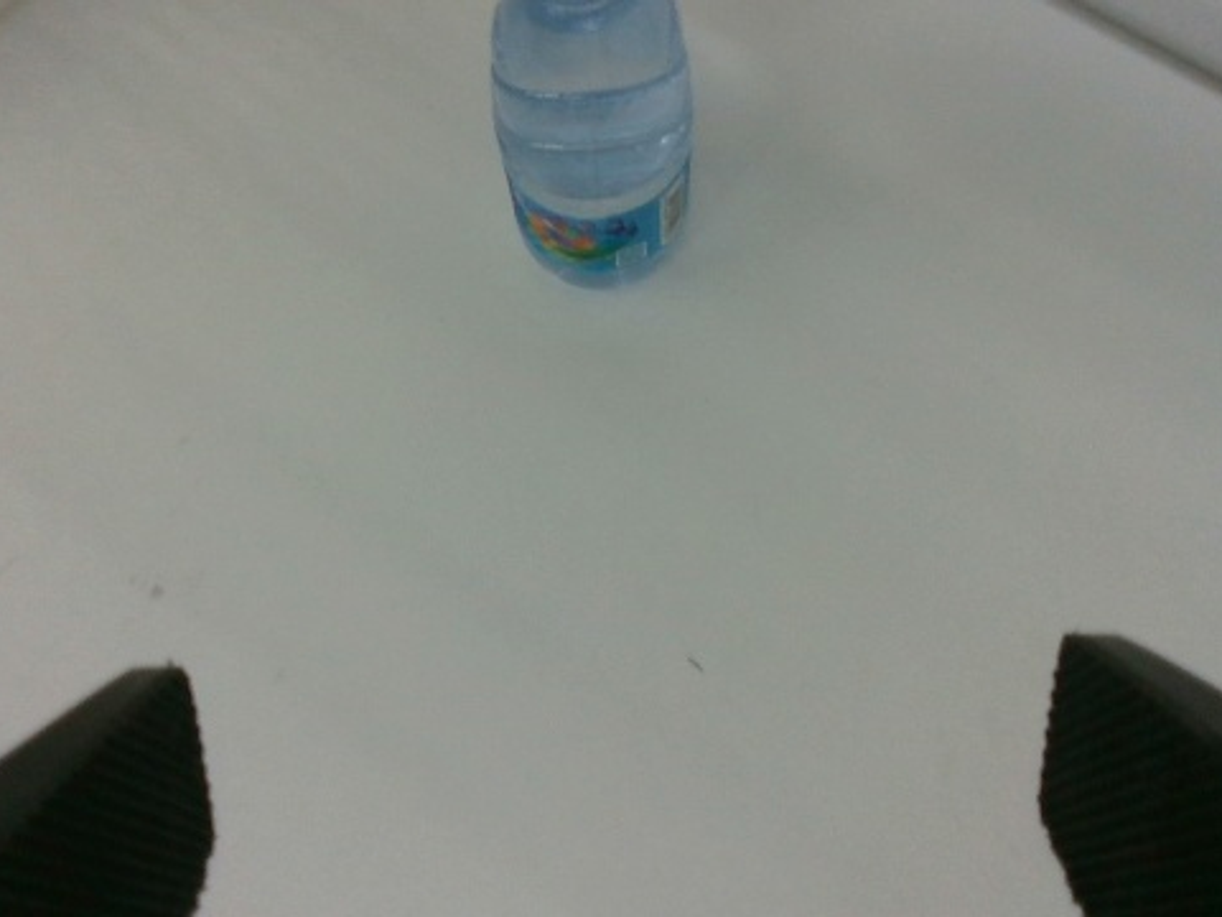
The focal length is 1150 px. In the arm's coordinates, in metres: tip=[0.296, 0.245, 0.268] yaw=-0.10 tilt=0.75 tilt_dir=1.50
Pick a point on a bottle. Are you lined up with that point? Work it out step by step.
Bottle: pixel (591, 67)
Going straight down, the gripper lands at: (628, 898)
Offset right in the image ≈ -0.007 m
Offset up in the image ≈ 0.226 m
Image right, in the arm's axes = (cos(yaw), sin(yaw)) = (cos(-0.10), sin(-0.10)) = (0.995, -0.100)
Image up, in the arm's axes = (-sin(yaw), cos(yaw)) = (0.100, 0.995)
Move = offset right × image right + offset up × image up = -0.007 × (0.995, -0.100) + 0.226 × (0.100, 0.995) = (0.016, 0.226) m
Goal = tip + move = (0.296, 0.245) + (0.016, 0.226) = (0.312, 0.471) m
Length of the move = √(0.016² + 0.226²) = 0.227 m
Lined up (within 0.02 m)? 0.227 ≥ 0.02, so no
